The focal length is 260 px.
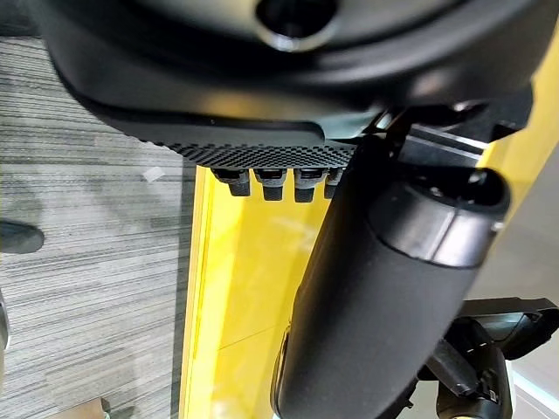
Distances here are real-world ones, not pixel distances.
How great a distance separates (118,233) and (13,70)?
347 millimetres

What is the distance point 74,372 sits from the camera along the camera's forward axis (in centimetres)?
69.6

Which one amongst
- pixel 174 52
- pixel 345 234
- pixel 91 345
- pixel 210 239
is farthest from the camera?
pixel 91 345

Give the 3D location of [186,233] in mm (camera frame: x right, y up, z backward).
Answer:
(-288, -40, -727)

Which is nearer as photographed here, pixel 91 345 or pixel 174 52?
pixel 174 52

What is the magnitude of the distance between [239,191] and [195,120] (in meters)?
0.102

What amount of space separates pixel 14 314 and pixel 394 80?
0.841 metres

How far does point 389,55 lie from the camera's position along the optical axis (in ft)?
0.137

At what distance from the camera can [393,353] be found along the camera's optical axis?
76 mm

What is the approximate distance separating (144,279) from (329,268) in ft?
2.515

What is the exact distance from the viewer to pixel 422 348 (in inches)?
2.95

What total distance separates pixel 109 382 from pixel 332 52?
103.6 centimetres

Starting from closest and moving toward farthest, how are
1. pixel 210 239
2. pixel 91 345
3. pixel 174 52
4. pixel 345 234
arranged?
pixel 174 52 < pixel 345 234 < pixel 210 239 < pixel 91 345

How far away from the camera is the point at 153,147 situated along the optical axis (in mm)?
598

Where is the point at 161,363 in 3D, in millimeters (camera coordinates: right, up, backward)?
(-421, -467, -859)

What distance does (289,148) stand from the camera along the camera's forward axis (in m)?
0.074

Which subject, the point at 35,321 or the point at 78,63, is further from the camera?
the point at 35,321

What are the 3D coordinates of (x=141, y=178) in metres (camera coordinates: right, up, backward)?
(-0.342, 0.092, -0.609)

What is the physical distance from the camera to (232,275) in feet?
2.096

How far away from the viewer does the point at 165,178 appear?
639 millimetres

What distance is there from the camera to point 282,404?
4.31 inches

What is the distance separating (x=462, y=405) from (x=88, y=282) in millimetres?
752
